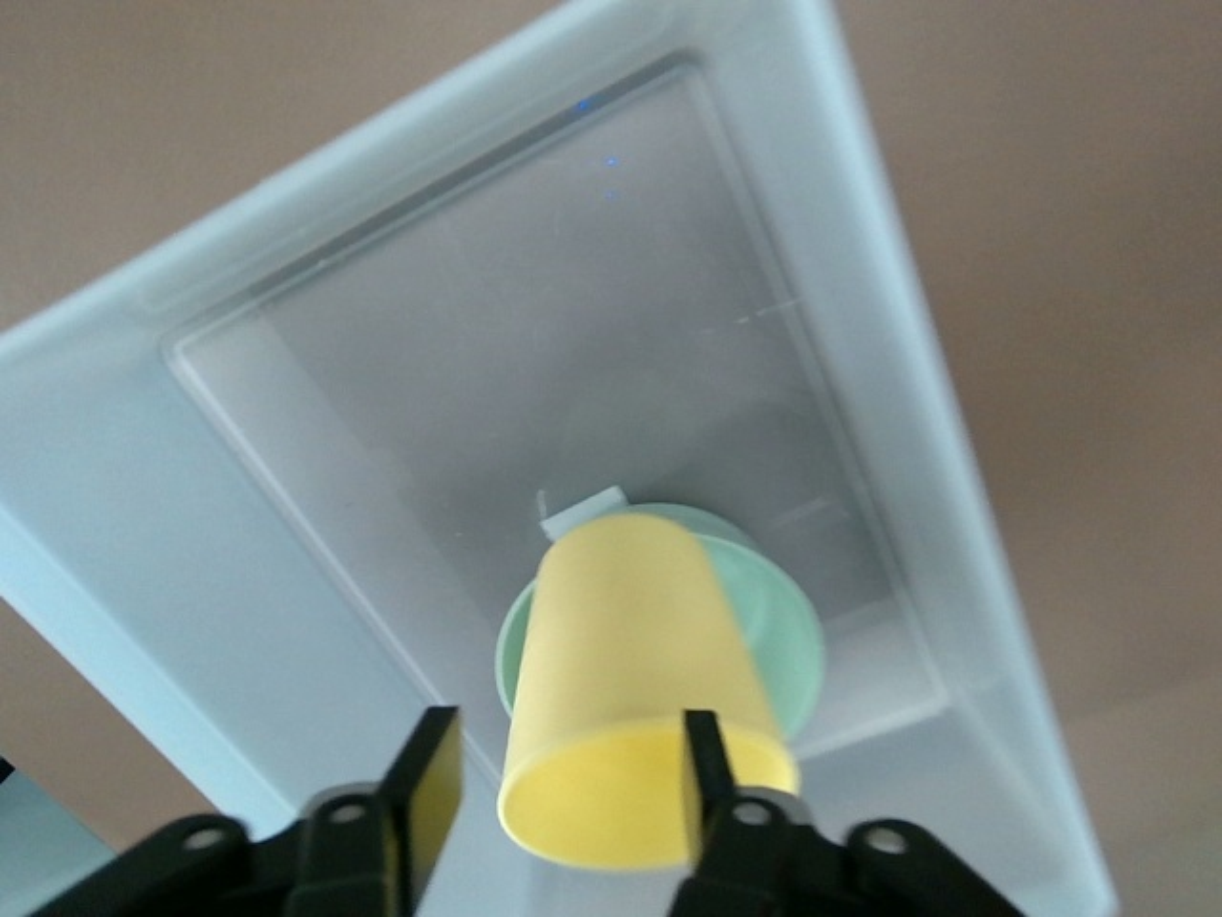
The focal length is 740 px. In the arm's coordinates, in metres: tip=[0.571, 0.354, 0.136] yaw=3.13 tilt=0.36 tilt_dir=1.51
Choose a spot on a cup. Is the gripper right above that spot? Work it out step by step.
Cup: at (619, 629)
Where the gripper would land: (596, 467)
Gap right in the picture ≈ 0.010 m
Gap up in the picture ≈ -0.010 m
Picture right, in the arm's axes = (cos(yaw), sin(yaw)) = (cos(3.13), sin(3.13)) = (-1.000, 0.012)
Picture up, in the arm's axes = (-sin(yaw), cos(yaw)) = (-0.012, -1.000)
Move = gap right × picture right + gap up × picture up = 0.010 × (-1.000, 0.012) + (-0.010) × (-0.012, -1.000) = (-0.010, 0.010) m
Target = tip + move = (0.571, 0.354) + (-0.010, 0.010) = (0.561, 0.364) m
Distance to move = √((-0.010)² + 0.010²) = 0.014 m
Lined up (within 0.02 m)? 0.014 < 0.02, so yes
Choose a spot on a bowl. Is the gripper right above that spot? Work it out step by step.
Bowl: at (789, 619)
Where the gripper would land: (596, 467)
Gap right in the picture ≈ 0.076 m
Gap up in the picture ≈ -0.055 m
Picture right, in the arm's axes = (cos(yaw), sin(yaw)) = (cos(3.13), sin(3.13)) = (-1.000, 0.012)
Picture up, in the arm's axes = (-sin(yaw), cos(yaw)) = (-0.012, -1.000)
Move = gap right × picture right + gap up × picture up = 0.076 × (-1.000, 0.012) + (-0.055) × (-0.012, -1.000) = (-0.075, 0.056) m
Target = tip + move = (0.571, 0.354) + (-0.075, 0.056) = (0.496, 0.410) m
Distance to move = √((-0.075)² + 0.056²) = 0.094 m
Lined up (within 0.02 m)? 0.094 ≥ 0.02, so no
